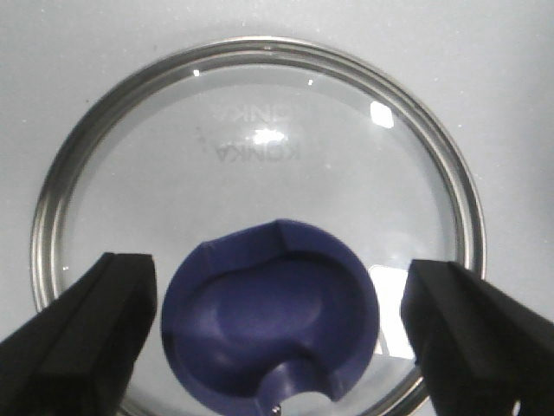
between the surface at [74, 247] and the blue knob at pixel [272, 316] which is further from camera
The surface at [74, 247] is more distant.

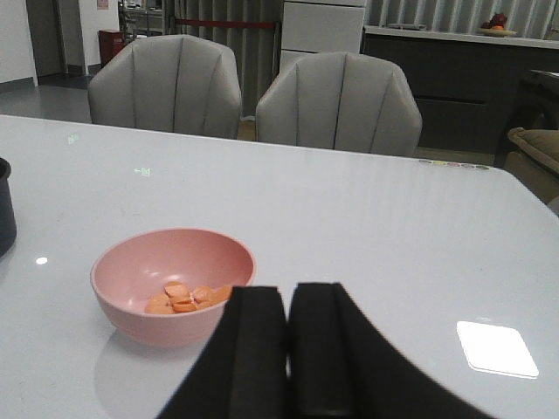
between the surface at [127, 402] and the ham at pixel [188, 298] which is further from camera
The ham at pixel [188, 298] is more distant.

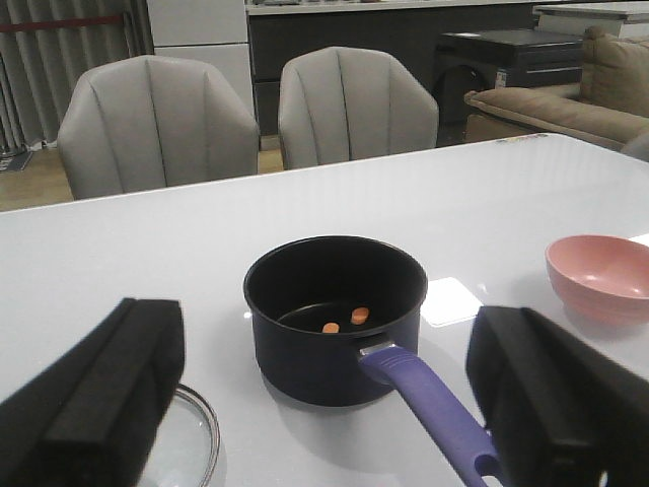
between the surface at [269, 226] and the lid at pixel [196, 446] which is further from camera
The surface at [269, 226] is more distant.

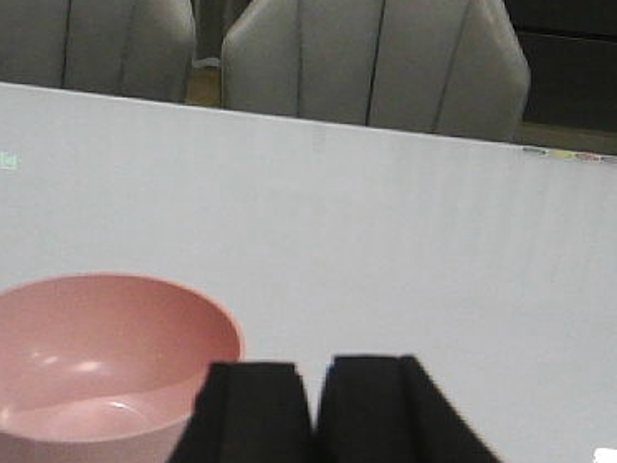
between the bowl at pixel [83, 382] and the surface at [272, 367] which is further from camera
The bowl at pixel [83, 382] is more distant.

